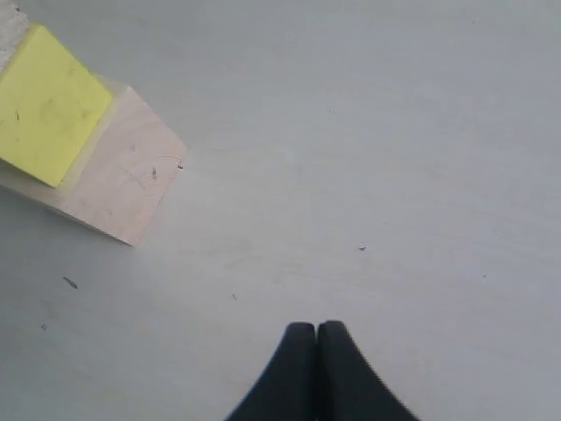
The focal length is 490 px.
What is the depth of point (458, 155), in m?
0.315
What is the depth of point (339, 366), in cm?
9.4
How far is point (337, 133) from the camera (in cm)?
33.6
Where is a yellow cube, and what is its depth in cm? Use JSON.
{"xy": [45, 106], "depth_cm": 24.2}
